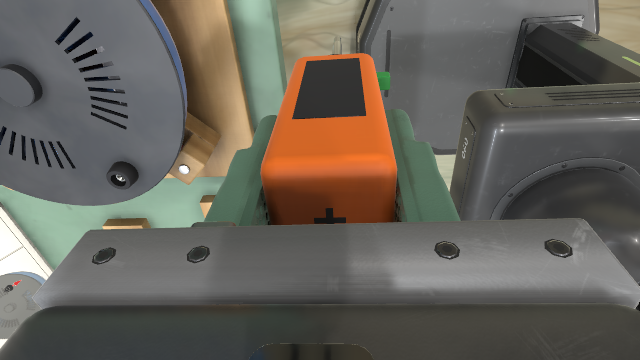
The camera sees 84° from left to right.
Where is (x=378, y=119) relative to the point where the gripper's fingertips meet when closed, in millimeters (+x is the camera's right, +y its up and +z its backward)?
(14, -1, 40)

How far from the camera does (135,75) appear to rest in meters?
0.24

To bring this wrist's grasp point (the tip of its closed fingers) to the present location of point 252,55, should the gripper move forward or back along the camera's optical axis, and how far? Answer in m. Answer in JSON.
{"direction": "forward", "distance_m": 0.152}

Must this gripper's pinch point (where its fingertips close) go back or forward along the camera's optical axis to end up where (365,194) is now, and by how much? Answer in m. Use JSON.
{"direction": "back", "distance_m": 0.056}

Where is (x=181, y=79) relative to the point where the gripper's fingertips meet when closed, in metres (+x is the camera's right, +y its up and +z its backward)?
(-0.108, 0.052, -0.101)

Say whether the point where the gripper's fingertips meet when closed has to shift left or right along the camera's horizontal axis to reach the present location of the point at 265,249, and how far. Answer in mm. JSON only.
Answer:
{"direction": "left", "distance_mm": 18}

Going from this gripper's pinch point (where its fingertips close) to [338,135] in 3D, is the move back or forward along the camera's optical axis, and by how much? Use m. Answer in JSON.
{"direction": "back", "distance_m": 0.048}

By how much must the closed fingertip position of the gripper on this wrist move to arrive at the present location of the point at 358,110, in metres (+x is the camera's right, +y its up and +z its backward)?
(0.008, 0.003, 0.035)

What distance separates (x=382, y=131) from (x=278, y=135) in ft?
0.11

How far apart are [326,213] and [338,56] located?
101 mm

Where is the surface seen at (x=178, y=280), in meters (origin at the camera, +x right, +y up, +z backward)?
(-0.027, -0.019, -0.069)

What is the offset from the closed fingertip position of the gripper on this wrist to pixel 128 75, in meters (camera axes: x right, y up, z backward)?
(-0.138, 0.050, -0.083)

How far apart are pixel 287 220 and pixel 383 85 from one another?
12.0 cm

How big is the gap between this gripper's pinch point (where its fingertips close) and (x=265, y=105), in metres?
0.20

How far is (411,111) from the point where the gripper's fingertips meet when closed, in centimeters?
83.7

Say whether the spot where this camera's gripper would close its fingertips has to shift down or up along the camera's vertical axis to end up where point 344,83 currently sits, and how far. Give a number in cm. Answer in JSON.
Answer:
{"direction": "up", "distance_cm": 1.9}

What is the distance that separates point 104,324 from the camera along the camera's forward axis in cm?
6.2

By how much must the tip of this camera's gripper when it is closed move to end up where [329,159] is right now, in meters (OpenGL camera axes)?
(-0.003, -0.016, 0.058)

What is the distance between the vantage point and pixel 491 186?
39.8 cm

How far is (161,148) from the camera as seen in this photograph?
280mm
